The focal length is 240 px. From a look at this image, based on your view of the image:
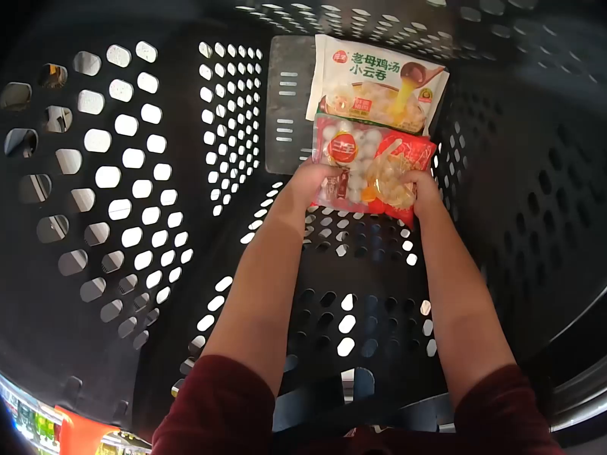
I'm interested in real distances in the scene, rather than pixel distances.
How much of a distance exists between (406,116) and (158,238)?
15.85 inches

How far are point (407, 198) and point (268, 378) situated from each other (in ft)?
1.159

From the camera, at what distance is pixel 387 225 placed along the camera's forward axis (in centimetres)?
41.4

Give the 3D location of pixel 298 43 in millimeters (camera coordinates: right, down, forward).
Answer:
(-18, -334, 327)

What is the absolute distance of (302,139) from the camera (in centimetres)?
46.1

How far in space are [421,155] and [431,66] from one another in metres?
0.166

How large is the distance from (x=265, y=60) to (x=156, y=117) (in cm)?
27.0

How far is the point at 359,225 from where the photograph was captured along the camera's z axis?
16.15 inches

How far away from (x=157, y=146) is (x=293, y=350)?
260mm

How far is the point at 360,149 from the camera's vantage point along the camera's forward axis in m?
0.390

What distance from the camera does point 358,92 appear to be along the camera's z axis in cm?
32.7

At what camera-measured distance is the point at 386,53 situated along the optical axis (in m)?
0.281

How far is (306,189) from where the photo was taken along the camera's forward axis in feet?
1.100

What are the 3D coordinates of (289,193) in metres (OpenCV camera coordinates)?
(-0.020, -0.047, 0.319)

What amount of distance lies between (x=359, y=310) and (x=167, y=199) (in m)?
0.267

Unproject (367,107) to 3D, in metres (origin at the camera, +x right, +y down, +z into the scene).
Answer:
(0.101, -0.200, 0.339)

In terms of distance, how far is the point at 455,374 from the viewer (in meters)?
0.166

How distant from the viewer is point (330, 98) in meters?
0.346
